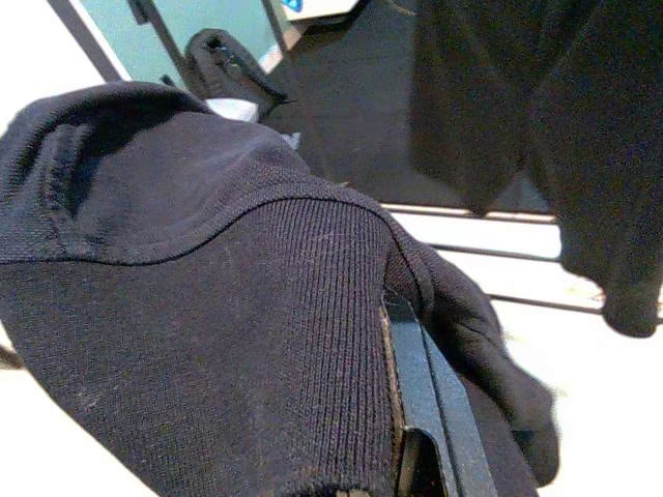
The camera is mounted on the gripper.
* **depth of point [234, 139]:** 16.9 centimetres
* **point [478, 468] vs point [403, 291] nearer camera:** point [478, 468]
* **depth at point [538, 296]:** 93.3 centimetres
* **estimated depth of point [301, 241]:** 9.8 centimetres
